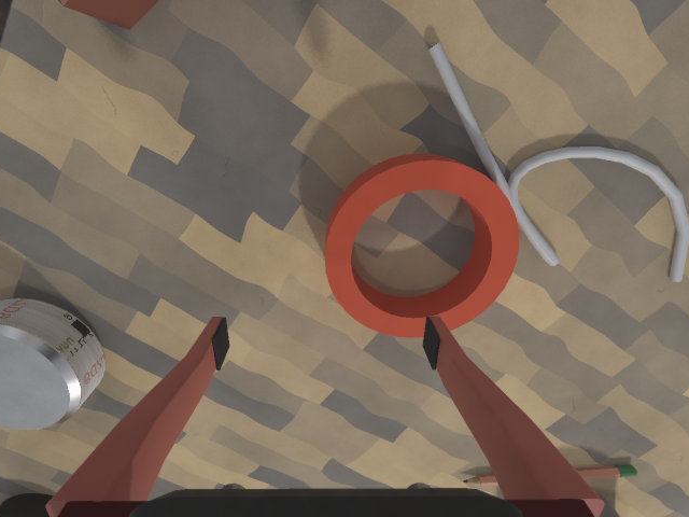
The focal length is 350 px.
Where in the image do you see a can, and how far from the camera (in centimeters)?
(20, 363), 19.6 centimeters

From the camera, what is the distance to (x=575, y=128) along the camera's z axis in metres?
0.19

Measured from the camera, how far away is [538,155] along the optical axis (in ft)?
0.63

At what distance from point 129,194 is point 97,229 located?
3.2cm

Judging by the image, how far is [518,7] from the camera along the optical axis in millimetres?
167

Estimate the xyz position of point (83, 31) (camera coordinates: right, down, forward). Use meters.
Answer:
(-0.126, -0.108, 0.161)

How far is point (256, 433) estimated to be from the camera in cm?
27.5

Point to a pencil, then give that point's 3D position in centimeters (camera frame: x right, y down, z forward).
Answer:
[584, 471], at (19.7, 17.7, 29.9)

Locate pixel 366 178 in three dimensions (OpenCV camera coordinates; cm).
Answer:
(1.1, -4.1, 18.0)

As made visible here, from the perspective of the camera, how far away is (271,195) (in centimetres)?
19.8

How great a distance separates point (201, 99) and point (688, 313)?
33.1 cm

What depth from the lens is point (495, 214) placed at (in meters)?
0.18

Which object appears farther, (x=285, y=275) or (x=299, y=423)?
(x=299, y=423)

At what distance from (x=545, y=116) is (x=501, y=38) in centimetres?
4.6

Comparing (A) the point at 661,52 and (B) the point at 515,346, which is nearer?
(A) the point at 661,52

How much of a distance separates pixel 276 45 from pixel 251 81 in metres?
0.02

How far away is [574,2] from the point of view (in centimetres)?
16.8

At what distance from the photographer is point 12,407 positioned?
0.21 metres

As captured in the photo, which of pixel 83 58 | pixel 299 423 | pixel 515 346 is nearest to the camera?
pixel 83 58
